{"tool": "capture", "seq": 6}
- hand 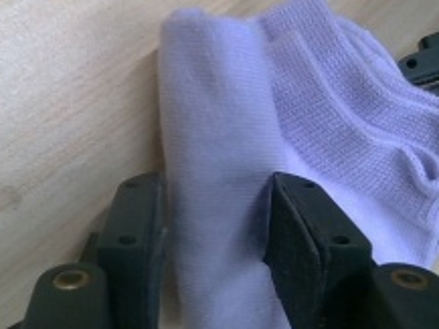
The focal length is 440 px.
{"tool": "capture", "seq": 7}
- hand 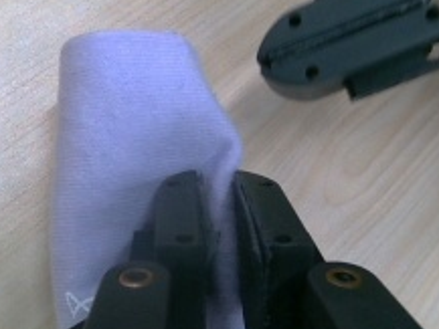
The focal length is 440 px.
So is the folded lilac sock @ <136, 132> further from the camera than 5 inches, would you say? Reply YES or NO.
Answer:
NO
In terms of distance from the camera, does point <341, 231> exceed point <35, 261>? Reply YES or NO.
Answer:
YES
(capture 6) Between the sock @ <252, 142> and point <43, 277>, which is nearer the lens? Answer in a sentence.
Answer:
The nearer one is point <43, 277>.
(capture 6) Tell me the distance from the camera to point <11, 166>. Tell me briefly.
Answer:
Looks like 3.9 inches.
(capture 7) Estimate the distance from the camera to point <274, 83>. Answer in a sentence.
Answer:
It's 4.2 inches away.
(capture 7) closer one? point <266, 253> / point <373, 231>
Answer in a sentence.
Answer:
Point <266, 253> is in front.
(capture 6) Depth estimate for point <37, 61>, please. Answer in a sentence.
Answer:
It's about 4.1 inches away.
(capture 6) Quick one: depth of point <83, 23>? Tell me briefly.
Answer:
About 4.4 inches from the camera.
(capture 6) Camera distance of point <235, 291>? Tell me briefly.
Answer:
3.8 inches from the camera.
